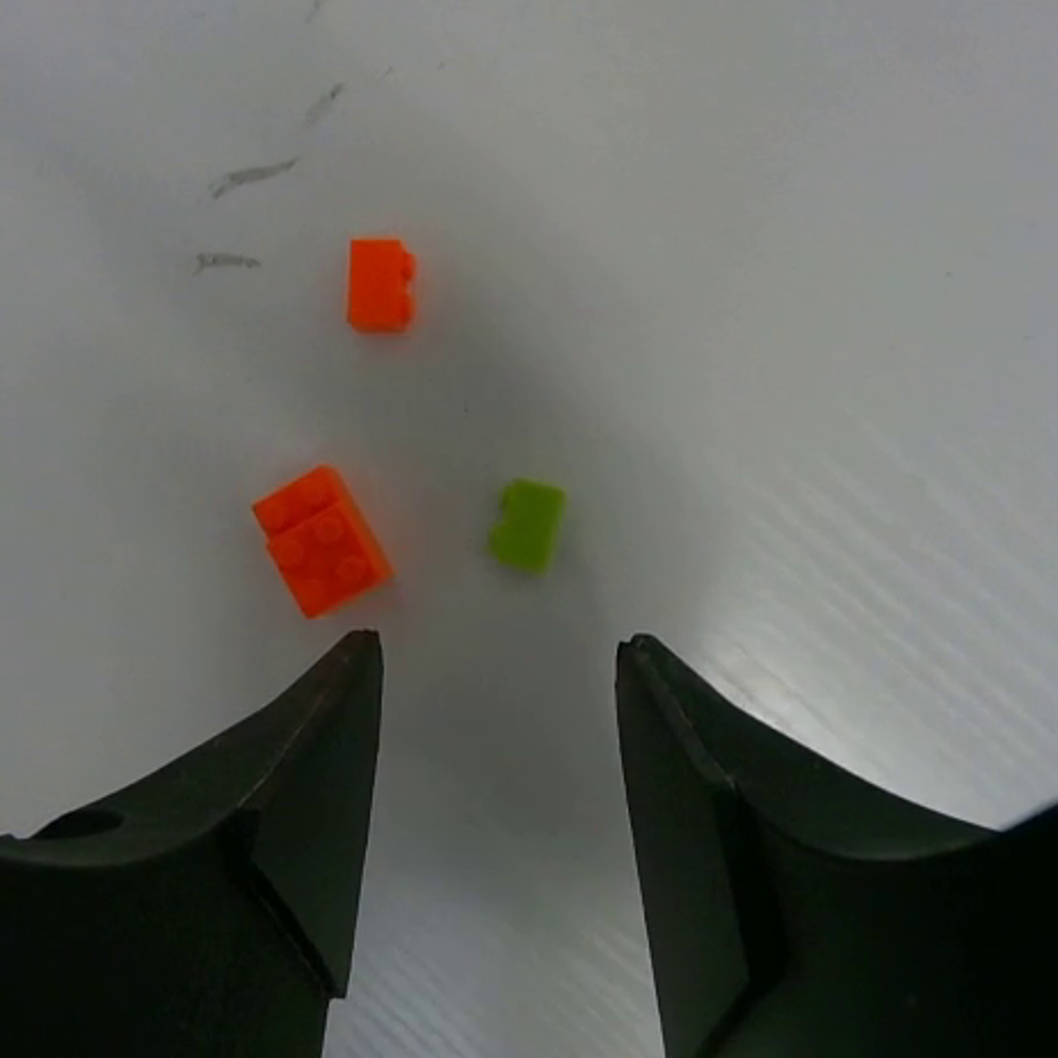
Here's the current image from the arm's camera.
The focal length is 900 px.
Which way should the orange lego at pixel <323, 544> slide to reach the farther side edge of the photo, left or right?
[A] left
[B] right
[B] right
Should a planner that only sees the right half of the picture be able to grasp the orange lego at pixel <323, 544>?
[A] no
[B] yes
[A] no
